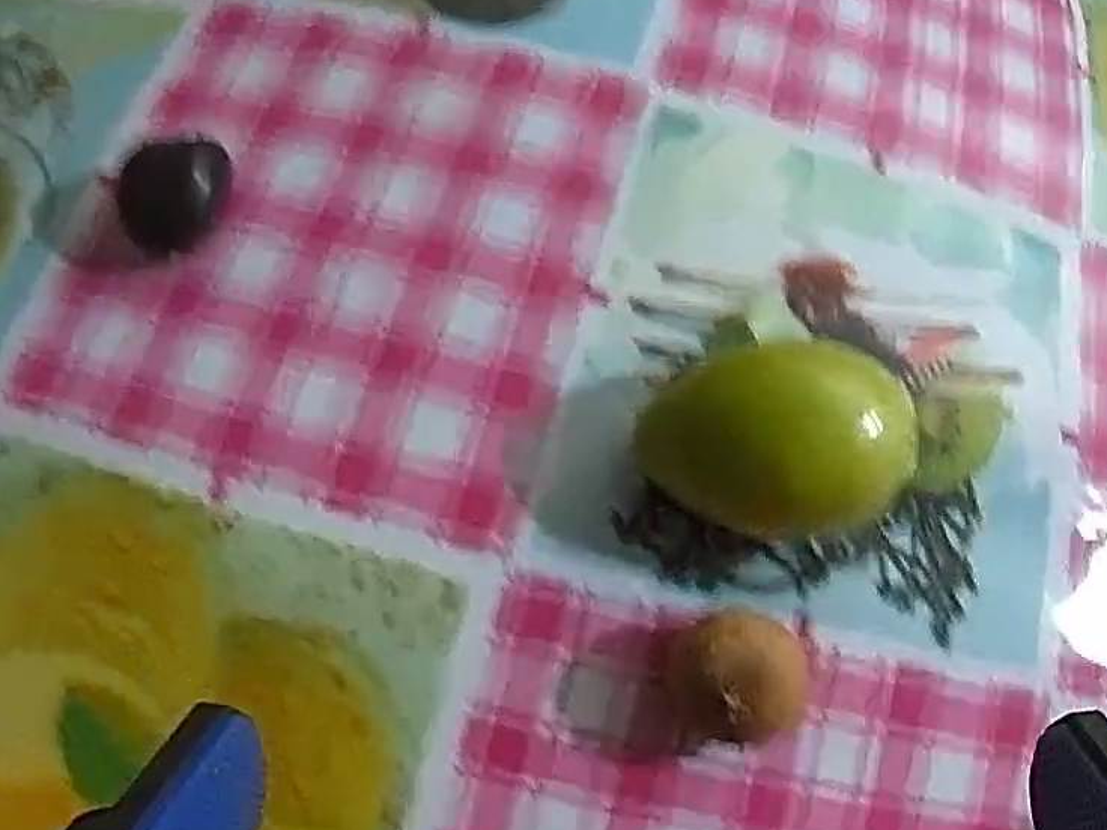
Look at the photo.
- If y grows downward from the top of the photo, does the green fruit at (778, 444) have a smaller y than the small brown fruit at (737, 674)?
- yes
- If a loop walks image rows from top to bottom, which of the small brown fruit at (737, 674) or the green fruit at (778, 444) does it hit first?
- the green fruit
